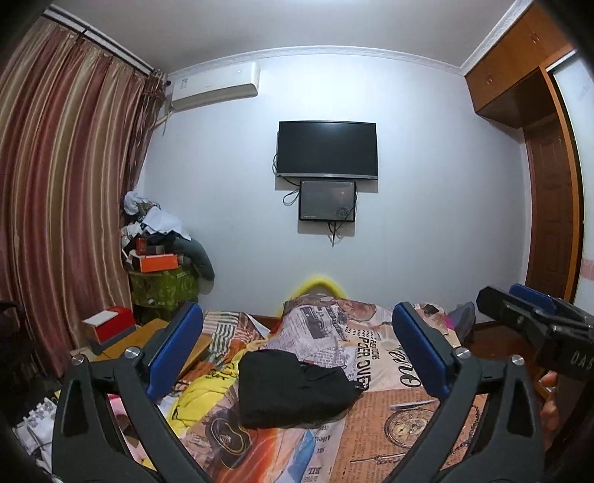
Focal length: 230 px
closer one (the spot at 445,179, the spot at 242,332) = the spot at 242,332
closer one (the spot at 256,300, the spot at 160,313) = the spot at 160,313
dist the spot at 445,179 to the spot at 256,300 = 180 centimeters
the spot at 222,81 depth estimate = 149 centimeters
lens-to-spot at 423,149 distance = 150 centimeters
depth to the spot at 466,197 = 148 centimeters
